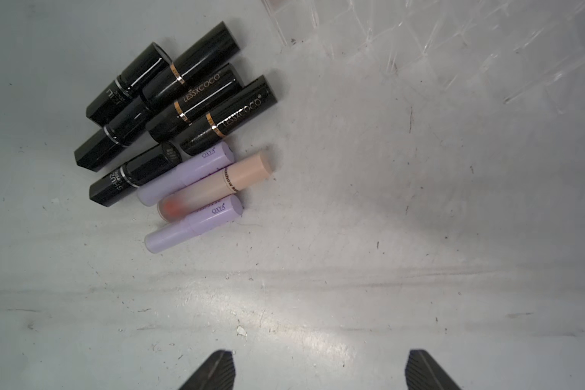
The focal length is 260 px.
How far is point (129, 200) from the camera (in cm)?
22.5
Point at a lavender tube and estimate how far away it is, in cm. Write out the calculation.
Position in the image: (221, 211)
Opposite edges: (145, 245), (240, 203)
Apparent size = sqrt((240 - 145)^2 + (245 - 203)^2) = 104 px
Real size: about 8.5 cm
Depth = focal length * real size / apparent size = 260 * 8.5 / 104 = 21.2 cm
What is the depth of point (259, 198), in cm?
20.6
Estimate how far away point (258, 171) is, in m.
0.190
